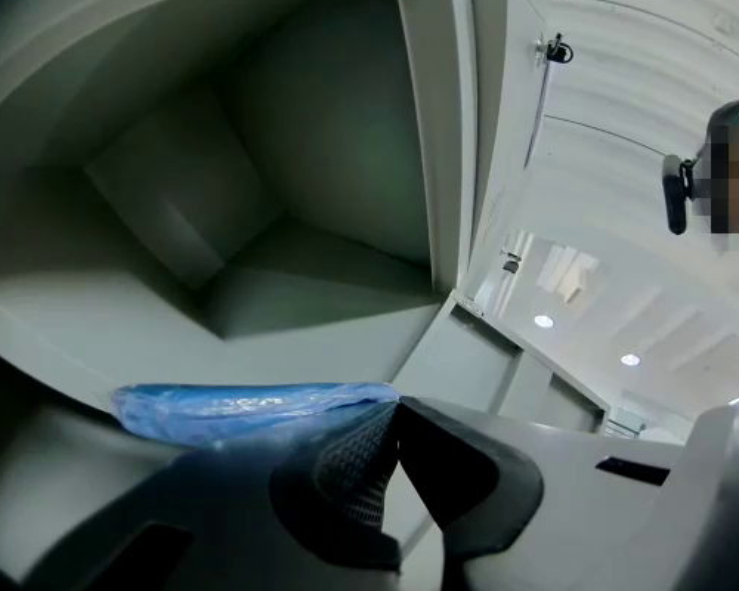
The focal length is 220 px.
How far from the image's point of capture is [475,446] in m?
0.059

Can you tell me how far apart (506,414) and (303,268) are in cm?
32.8

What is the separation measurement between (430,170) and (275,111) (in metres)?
0.244

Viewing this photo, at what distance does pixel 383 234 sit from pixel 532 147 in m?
0.315

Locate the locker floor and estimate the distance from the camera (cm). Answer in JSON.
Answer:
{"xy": [312, 288], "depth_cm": 31.4}

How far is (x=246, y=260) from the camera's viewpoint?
16.33 inches

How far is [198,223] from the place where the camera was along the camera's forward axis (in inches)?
13.90

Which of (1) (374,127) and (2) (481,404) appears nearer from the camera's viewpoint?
(1) (374,127)

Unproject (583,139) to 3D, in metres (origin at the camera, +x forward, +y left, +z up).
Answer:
(0.498, -0.768, 0.586)

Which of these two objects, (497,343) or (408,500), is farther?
(497,343)

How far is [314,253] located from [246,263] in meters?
0.154

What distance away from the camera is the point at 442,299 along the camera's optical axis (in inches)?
9.35

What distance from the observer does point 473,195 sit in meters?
0.161

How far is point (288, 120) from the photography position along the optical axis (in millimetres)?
229

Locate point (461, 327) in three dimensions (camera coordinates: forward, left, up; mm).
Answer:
(224, -98, -35)

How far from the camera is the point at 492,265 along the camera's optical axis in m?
0.310

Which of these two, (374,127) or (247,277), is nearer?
(374,127)

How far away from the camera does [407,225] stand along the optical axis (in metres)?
0.228
